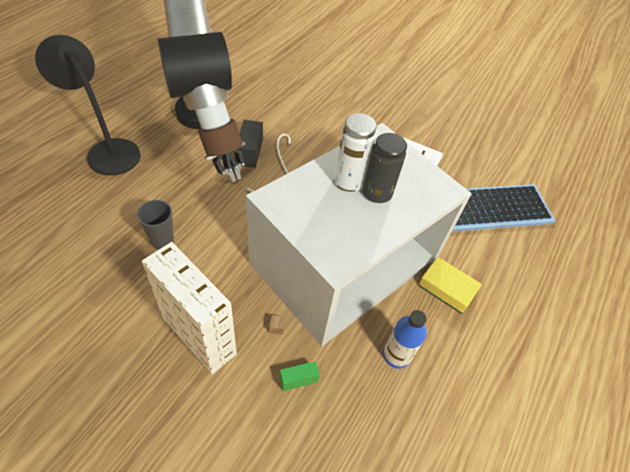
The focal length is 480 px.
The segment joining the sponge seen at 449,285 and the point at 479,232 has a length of 22.3 cm.
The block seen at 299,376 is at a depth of 91.4 cm.
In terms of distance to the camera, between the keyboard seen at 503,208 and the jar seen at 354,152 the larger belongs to the keyboard.
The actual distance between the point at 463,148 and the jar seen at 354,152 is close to 66.9 cm.
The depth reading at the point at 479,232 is 121.7 cm.
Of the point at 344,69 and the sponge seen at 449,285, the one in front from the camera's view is the sponge seen at 449,285.
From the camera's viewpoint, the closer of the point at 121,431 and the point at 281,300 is the point at 121,431.
